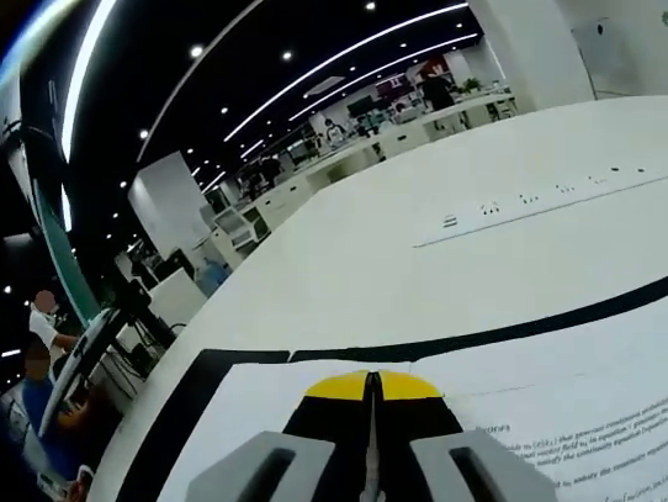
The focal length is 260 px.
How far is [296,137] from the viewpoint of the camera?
17.528ft

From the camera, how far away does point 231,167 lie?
5.486 metres

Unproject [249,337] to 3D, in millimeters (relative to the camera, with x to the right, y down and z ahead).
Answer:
(-94, 92, 263)

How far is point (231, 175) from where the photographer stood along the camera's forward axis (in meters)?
5.517

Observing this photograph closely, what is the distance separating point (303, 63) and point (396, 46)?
2386 millimetres

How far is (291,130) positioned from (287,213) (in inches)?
148.52

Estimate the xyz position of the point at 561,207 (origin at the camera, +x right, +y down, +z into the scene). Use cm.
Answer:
(19.2, -4.0, 15.8)

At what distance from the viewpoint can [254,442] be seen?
0.179 feet

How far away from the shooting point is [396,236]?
282mm

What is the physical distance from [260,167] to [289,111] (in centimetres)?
165.8

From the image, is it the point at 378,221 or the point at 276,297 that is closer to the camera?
the point at 276,297

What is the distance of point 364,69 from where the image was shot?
4988 mm

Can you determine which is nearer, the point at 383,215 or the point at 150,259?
the point at 383,215

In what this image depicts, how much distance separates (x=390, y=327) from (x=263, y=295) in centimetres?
22.7

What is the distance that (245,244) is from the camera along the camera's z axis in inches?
118.59

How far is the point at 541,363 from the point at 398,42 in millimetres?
6688

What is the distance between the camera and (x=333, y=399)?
79mm

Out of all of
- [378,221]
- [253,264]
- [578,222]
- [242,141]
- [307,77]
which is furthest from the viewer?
[242,141]

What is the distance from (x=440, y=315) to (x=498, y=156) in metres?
0.337

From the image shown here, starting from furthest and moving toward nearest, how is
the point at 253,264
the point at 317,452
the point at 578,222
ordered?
1. the point at 253,264
2. the point at 578,222
3. the point at 317,452

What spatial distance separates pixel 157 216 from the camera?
11.816ft

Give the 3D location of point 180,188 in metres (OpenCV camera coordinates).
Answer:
(-2.820, -1.143, 4.057)

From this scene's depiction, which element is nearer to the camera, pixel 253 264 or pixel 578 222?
pixel 578 222
